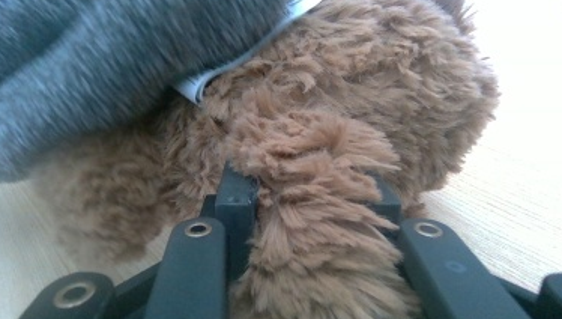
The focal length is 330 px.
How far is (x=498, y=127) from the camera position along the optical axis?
217 millimetres

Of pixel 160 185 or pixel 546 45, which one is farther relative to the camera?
pixel 546 45

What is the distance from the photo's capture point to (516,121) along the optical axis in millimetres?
218

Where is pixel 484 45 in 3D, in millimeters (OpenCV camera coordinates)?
(168, -94, 277)

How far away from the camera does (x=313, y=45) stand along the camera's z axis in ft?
0.289

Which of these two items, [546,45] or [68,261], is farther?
[546,45]

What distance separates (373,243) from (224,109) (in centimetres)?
5.1

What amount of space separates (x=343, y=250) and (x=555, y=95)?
0.785 ft

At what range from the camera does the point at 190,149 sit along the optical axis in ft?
0.320

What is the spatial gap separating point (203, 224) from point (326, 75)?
0.163ft

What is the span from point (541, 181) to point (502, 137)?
36mm

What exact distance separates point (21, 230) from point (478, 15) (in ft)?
1.412

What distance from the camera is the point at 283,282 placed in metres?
0.068

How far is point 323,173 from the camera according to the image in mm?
77

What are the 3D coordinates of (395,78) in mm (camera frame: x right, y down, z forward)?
(31, -22, 89)

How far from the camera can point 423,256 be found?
0.065m

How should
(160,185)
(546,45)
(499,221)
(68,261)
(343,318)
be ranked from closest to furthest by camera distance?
(343,318) → (160,185) → (499,221) → (68,261) → (546,45)

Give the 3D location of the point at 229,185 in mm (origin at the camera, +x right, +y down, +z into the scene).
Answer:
(-13, 6, 78)

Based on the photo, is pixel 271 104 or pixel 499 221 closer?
pixel 271 104

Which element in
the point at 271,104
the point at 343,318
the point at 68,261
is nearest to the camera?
the point at 343,318

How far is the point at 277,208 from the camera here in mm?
76

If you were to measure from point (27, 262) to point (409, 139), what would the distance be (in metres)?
0.257

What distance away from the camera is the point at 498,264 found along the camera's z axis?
16.2 cm
